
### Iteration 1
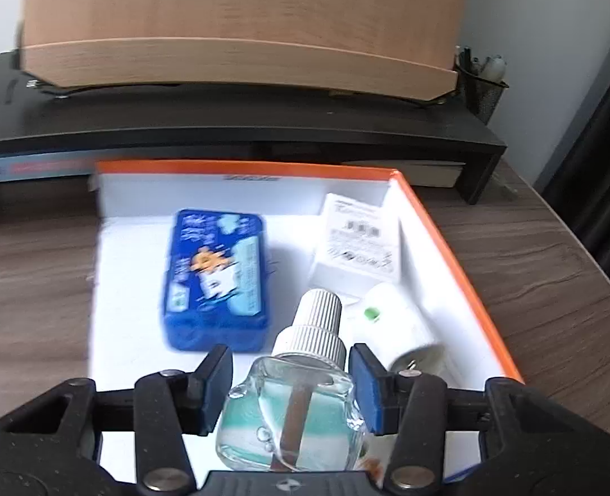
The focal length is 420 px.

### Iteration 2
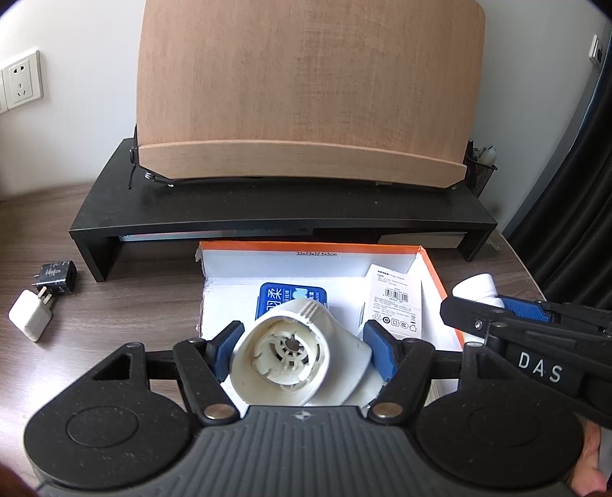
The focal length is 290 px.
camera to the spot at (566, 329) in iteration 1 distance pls 31.5 centimetres
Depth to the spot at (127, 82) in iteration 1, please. 27.1 centimetres
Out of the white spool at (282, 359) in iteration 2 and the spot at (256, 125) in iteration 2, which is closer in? the white spool at (282, 359) in iteration 2
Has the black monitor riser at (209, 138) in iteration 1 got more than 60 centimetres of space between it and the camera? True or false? false
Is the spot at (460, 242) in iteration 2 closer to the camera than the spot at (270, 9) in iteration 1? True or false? false
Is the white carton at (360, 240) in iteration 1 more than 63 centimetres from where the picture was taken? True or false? false
